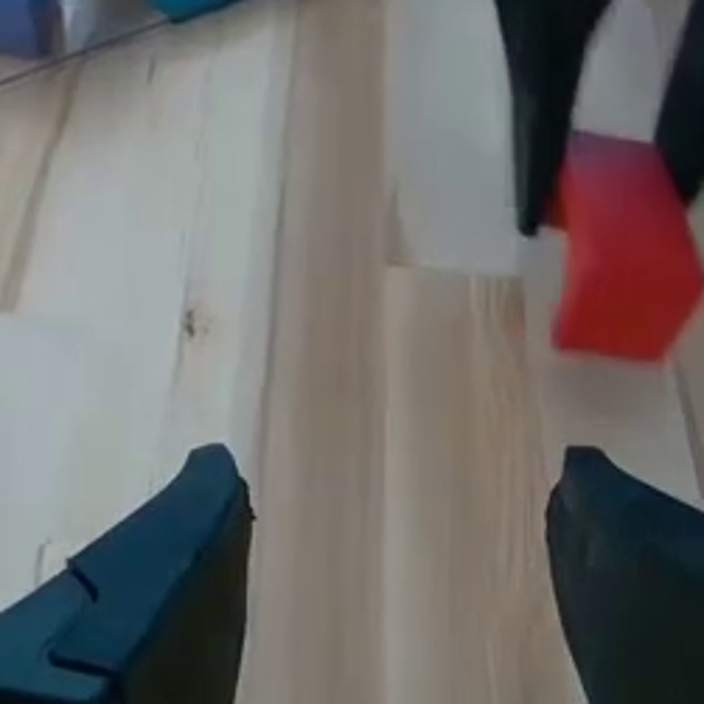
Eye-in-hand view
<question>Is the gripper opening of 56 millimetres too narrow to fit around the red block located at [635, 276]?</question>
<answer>nope</answer>
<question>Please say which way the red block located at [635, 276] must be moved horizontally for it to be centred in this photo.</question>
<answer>left</answer>
